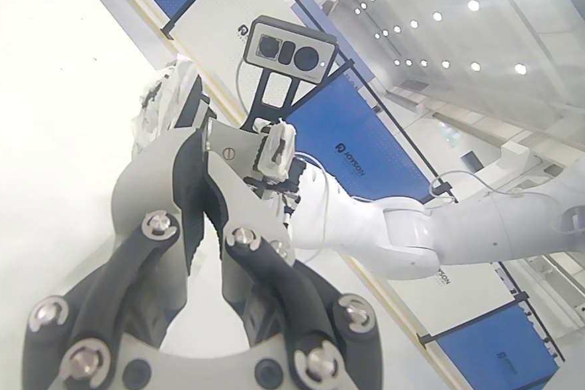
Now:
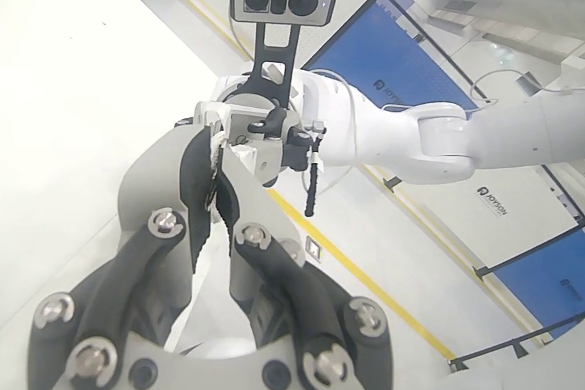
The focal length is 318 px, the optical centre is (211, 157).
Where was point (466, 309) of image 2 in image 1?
[409, 376]
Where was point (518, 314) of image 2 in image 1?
[458, 385]
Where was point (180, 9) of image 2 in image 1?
[164, 51]
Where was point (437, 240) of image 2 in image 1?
[384, 303]
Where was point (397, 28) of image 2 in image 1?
[358, 97]
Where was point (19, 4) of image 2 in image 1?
[12, 27]
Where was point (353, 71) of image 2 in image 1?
[318, 132]
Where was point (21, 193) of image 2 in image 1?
out of view
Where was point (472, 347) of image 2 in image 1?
out of view
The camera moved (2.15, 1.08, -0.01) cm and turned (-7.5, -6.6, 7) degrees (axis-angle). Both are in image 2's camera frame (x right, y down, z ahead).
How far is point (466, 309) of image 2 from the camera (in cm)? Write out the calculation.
In image 1: (409, 376)
Lens distortion: too large to triangulate
Estimated depth ≈ 247.7 cm
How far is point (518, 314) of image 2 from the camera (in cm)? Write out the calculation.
In image 1: (458, 385)
Lens distortion: too large to triangulate
Estimated depth ≈ 312.3 cm
